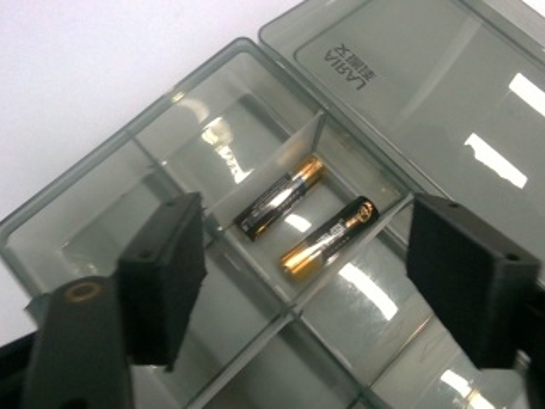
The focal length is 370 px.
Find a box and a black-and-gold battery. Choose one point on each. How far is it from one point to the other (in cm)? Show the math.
Box: at (406, 89), depth ~ 19.3 cm
Black-and-gold battery: at (314, 251), depth ~ 16.2 cm
Gap in the image plane ~ 9.6 cm
Depth gap = 19.3 - 16.2 = 3.1 cm
Total distance = sqrt(gap in the image plane**2 + depth gap**2) = sqrt(9.6**2 + 3.1**2) = 10.1 cm
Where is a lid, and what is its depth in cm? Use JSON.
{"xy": [486, 120], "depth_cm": 19.1}
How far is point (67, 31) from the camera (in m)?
0.205
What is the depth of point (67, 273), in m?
0.172
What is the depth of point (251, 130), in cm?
19.0
